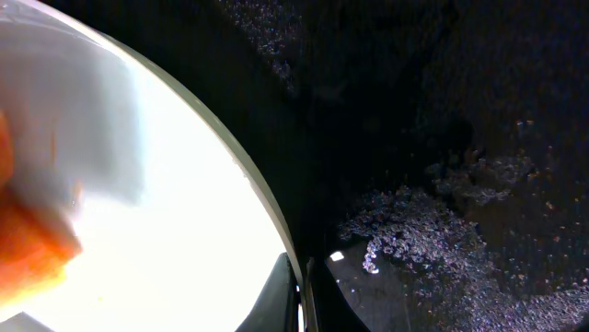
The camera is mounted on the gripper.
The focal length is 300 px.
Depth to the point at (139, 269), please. 11.5 centimetres or so.
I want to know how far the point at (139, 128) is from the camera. I'd say 8.9 centimetres.
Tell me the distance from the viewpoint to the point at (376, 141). I'd estimate 8.1 centimetres.
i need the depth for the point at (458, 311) 9.7 centimetres or so.
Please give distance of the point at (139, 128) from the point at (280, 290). Roughly 6.2 centimetres in a straight line.
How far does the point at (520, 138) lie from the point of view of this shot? 7.3 centimetres.
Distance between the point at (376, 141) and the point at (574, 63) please ~4.5 centimetres
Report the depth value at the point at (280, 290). About 6.8 centimetres.
